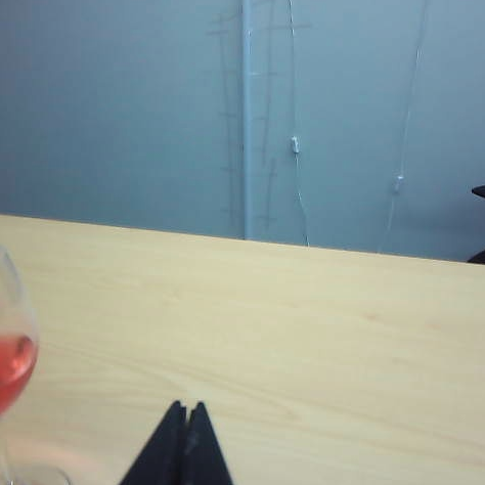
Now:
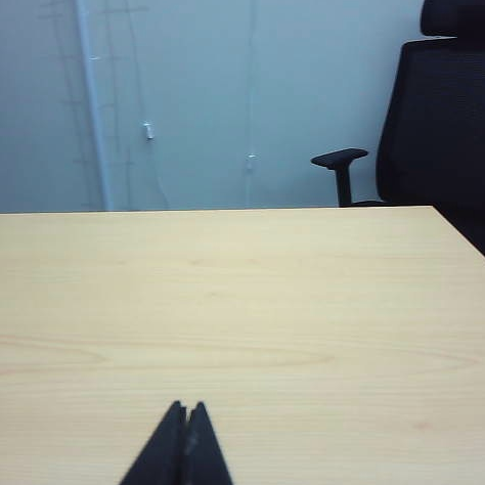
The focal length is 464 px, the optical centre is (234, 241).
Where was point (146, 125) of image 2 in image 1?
[294, 139]
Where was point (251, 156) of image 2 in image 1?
[399, 177]
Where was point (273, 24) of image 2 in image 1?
[443, 41]
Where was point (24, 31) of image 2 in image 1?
[193, 46]
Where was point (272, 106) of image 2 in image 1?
[430, 127]
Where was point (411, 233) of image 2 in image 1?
out of view
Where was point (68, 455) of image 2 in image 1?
out of view
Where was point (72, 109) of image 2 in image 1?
[226, 121]
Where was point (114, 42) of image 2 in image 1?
[274, 58]
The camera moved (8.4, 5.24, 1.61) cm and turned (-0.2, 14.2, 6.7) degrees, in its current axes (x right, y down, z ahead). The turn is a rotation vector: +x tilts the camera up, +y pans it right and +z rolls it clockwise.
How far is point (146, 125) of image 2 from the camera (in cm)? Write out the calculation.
Match in image 1: (294, 139)
Lens distortion: small
With the camera's turn undone = (294, 139) rotated by (0.2, -14.2, -6.7) degrees = (166, 138)
Parallax in x = 166 - 146 = 20 px
Pixels from centre = 166 - 234 = -68 px
Depth = (focal length · move right - pixels from centre · move ahead) / parallax = (464 · 8.4 - (-68) · 1.61) / 20 = (3897.6 - (-109.48)) / 20 = 4007.08 / 20 = 200.4 cm
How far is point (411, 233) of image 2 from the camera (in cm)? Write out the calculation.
Match in image 1: out of view, so can't triangulate
Depth ≈ 68.2 cm
